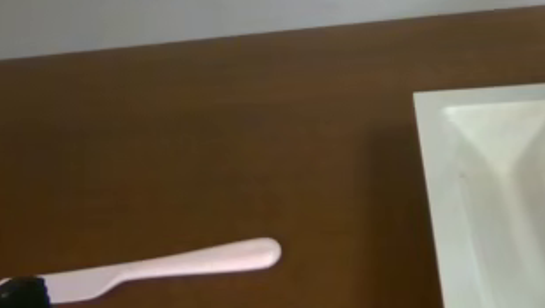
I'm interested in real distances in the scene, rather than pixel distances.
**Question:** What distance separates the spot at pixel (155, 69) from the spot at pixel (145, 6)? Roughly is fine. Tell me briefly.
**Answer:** roughly 80 mm

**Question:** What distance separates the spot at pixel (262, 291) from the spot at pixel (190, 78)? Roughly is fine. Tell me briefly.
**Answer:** roughly 280 mm

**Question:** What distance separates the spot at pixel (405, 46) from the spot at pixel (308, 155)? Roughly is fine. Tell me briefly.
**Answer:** roughly 183 mm

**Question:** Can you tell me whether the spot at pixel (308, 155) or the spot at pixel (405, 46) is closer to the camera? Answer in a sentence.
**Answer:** That's the spot at pixel (308, 155).

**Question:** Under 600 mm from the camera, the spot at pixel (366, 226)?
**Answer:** yes

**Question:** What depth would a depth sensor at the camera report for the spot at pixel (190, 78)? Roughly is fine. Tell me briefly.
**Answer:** 548 mm from the camera.

